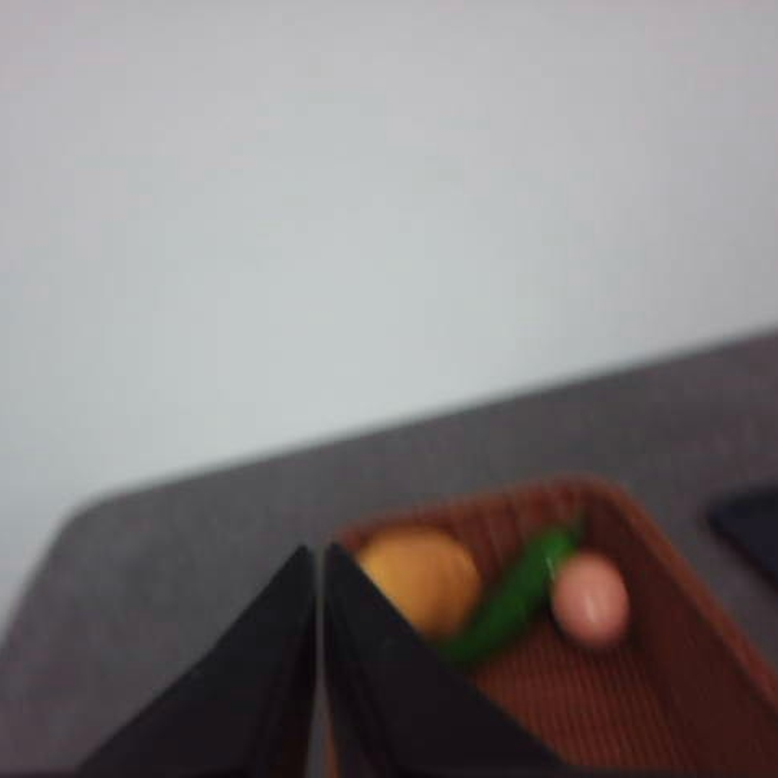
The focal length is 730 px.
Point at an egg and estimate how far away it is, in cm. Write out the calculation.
Position in the image: (590, 595)
Endpoints: (589, 553), (589, 649)
Span in the image = 649 - 553 = 96 px
Actual span: about 5.3 cm
Depth = focal length * actual span / span in the image = 730 * 5.3 / 96 = 40.3 cm
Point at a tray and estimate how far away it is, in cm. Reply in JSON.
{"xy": [684, 697], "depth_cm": 35.8}
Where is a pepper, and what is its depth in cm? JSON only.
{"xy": [504, 615], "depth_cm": 43.0}
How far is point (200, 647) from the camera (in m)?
0.526
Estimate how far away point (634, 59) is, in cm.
68.3
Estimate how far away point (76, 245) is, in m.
0.693
